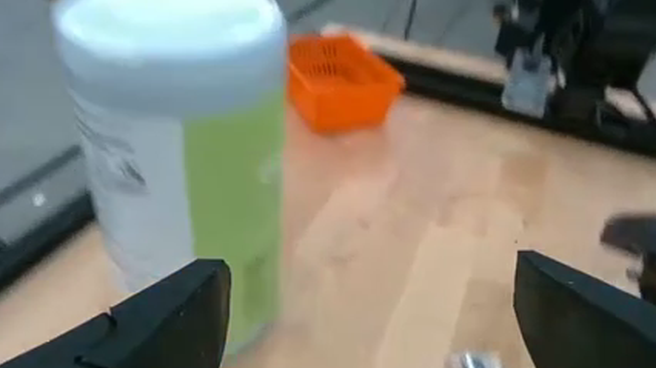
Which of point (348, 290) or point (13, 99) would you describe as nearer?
point (348, 290)

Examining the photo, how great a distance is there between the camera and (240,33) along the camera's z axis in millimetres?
215

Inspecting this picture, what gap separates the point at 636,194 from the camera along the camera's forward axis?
1.694 feet

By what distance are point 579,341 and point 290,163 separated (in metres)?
0.438

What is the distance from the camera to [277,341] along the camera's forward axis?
13.52 inches

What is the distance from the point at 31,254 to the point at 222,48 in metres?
0.263

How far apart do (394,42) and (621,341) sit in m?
0.740

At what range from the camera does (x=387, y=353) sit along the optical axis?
343 millimetres

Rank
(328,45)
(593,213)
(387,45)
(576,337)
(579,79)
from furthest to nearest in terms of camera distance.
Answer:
(387,45) → (328,45) → (579,79) → (593,213) → (576,337)

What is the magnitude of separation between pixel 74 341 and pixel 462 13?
353.2cm

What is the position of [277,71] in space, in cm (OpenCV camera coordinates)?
(-2.3, -5.3, 23.4)

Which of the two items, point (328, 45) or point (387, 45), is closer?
point (328, 45)

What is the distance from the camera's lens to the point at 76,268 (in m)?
0.375

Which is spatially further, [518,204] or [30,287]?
[518,204]

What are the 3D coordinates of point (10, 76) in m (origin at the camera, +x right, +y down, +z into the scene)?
(-1.486, -0.504, 2.298)

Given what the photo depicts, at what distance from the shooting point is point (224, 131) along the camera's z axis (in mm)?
223

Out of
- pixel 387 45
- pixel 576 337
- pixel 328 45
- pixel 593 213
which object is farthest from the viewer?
pixel 387 45

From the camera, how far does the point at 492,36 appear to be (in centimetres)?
299.5

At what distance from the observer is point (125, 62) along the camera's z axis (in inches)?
7.76

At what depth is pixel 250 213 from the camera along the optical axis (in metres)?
0.264

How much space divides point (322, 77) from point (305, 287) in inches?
13.78

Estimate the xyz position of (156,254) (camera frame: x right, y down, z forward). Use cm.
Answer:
(-8.9, 3.7, 25.9)

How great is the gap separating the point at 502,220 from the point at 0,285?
16.22 inches
